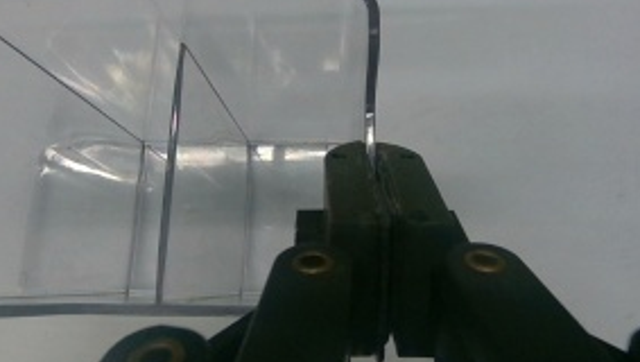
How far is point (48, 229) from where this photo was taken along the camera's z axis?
187 mm

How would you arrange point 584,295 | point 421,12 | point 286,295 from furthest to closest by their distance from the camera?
point 421,12 > point 584,295 > point 286,295

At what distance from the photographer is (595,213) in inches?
7.03

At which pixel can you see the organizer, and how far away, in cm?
(127, 145), 18.7 cm

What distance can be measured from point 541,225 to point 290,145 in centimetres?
9.6

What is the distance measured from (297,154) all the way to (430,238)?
4.15 inches

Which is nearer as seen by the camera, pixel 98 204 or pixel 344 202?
pixel 344 202

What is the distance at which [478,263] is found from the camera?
2.87 inches

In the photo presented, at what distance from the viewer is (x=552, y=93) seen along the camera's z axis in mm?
188

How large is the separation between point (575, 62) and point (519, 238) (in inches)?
2.90

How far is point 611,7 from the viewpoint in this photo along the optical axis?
19.0 cm

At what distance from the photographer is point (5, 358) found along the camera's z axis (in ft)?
0.601

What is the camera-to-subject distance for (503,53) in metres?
0.192

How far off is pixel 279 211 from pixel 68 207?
0.081m

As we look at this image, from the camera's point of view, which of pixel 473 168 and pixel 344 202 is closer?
pixel 344 202

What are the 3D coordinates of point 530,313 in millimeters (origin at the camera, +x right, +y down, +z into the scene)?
(27, 17, 62)

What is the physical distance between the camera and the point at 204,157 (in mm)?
183

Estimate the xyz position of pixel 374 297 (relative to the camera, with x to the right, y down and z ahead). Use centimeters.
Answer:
(0.9, 1.9, 8.3)
